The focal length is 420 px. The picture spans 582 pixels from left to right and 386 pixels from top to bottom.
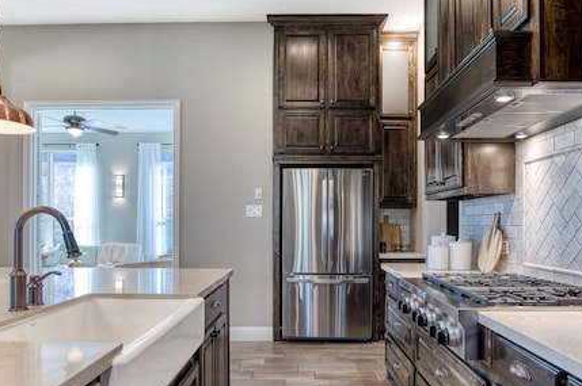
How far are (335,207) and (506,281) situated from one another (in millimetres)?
1984

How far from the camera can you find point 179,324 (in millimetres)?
1313

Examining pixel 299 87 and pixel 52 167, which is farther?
pixel 52 167

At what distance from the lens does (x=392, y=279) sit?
2.82m

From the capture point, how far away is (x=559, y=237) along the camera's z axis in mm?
2060

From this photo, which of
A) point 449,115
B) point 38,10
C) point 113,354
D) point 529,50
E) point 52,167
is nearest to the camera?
point 113,354

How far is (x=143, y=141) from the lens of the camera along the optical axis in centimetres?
777

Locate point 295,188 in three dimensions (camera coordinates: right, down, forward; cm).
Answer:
(4, -3, 400)

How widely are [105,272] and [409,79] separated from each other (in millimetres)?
3485

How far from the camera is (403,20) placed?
4.19m

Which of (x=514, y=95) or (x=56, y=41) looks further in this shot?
(x=56, y=41)

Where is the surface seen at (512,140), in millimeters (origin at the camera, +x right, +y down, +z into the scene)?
(1315, -308, 2483)

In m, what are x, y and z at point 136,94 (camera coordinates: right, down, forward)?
(-1.53, -0.97, 4.25)

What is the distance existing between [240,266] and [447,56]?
2.65m

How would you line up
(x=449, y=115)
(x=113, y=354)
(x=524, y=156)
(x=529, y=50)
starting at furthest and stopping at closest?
(x=524, y=156) > (x=449, y=115) > (x=529, y=50) > (x=113, y=354)

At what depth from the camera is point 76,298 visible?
156 cm

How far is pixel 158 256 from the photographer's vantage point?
7555mm

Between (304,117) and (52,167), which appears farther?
(52,167)

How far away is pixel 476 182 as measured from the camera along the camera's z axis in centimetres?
249

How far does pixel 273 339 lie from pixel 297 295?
0.50m

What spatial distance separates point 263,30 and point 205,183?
1616 mm

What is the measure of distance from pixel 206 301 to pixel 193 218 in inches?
90.6

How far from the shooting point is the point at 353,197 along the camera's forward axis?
156 inches
